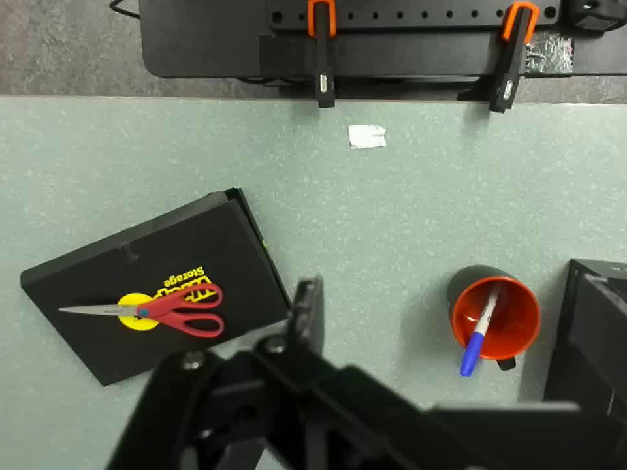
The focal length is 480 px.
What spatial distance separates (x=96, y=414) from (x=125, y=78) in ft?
3.22

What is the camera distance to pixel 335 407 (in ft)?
0.29

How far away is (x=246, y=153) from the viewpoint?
0.56 m

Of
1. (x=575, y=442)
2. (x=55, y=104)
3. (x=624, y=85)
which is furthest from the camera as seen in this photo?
(x=624, y=85)

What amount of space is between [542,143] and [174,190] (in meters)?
0.43

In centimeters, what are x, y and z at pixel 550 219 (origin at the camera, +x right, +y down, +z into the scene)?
(27.3, -1.8, 53.1)

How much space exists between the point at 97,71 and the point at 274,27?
1.02 meters

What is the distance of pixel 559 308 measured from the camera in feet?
1.80

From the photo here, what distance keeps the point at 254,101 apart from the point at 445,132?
8.64 inches

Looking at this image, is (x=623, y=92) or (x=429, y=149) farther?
(x=623, y=92)

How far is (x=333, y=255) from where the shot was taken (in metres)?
0.57

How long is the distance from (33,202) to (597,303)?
633 millimetres

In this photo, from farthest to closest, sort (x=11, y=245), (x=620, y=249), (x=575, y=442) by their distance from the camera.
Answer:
(x=11, y=245), (x=620, y=249), (x=575, y=442)

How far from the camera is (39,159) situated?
1.959 ft

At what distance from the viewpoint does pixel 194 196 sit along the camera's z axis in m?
0.58

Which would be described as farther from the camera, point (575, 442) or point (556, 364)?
point (556, 364)

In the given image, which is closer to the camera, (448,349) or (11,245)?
(448,349)

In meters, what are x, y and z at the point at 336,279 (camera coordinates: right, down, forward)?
(0.028, 0.053, 0.579)

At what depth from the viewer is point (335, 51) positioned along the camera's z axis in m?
0.52

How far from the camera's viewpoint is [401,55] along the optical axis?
0.51 metres

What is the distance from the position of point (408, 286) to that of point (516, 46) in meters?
0.29

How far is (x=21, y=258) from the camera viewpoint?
0.62m

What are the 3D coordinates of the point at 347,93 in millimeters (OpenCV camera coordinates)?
(41, -167, 564)
